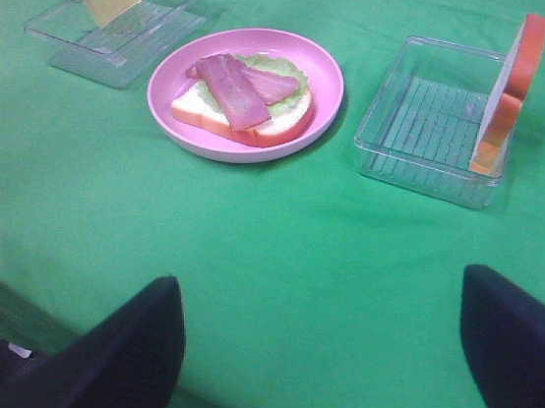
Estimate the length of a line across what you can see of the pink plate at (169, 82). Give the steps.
Physical size ≈ 20.1 cm
Opposite edges: (148, 95), (341, 95)
Size in the image = 341 − 148 = 193 px
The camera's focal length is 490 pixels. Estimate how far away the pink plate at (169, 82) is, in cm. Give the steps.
Depth = focal length × physical size ÷ size in the image = 490 × 20.1 ÷ 193 = 51.0 cm
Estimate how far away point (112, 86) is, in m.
0.562
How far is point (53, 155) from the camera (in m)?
0.491
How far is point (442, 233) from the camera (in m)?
0.431
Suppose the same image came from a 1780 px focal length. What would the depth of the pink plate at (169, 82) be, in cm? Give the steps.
Depth = focal length × physical size ÷ size in the image = 1780 × 20.1 ÷ 193 = 185.4 cm
